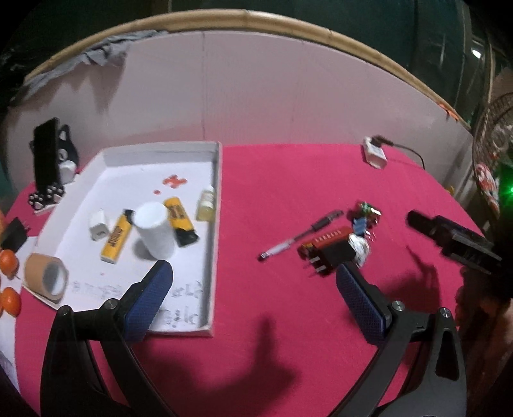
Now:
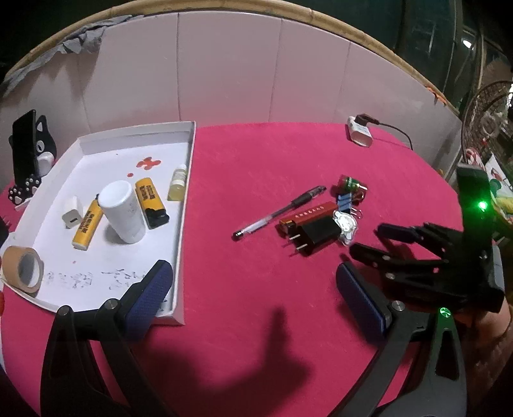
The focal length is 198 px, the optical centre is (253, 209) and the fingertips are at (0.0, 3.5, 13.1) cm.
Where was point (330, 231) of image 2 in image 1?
[346, 254]
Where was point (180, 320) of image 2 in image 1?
[211, 333]
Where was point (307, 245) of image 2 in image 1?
[326, 267]
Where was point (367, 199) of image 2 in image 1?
[380, 224]
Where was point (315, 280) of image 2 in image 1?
[332, 298]
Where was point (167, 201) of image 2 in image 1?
[195, 222]
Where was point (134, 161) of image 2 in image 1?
[159, 178]
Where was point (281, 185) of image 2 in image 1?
[301, 208]
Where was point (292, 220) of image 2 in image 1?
[312, 243]
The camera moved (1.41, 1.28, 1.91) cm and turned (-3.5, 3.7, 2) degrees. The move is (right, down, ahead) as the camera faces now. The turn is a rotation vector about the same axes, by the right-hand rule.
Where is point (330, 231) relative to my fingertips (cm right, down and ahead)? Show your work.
In image 1: (346, 254)
Lens distortion: too large to triangulate
Depth ≈ 19.0 cm
Right of the camera ≈ 7.8 cm
Down from the camera ≈ 2.2 cm
Offset = (right, down, depth) - fingertips = (7.8, 2.2, 19.0) - (0.0, 3.5, 13.1) = (7.8, -1.3, 5.9) cm
Is that point where the fingertips would close? no
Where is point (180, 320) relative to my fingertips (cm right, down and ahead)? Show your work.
In image 1: (211, 333)
Lens distortion: too large to triangulate
Depth ≈ 12.5 cm
Right of the camera ≈ -5.5 cm
Down from the camera ≈ 8.4 cm
Offset = (right, down, depth) - fingertips = (-5.5, 8.4, 12.5) - (0.0, 3.5, 13.1) = (-5.5, 4.9, -0.6) cm
Is that point where the fingertips would close? no
